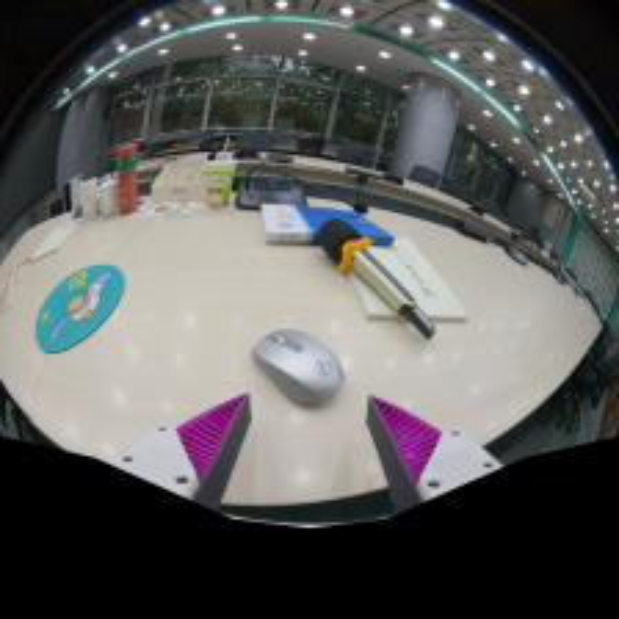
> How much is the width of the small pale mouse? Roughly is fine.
6 centimeters
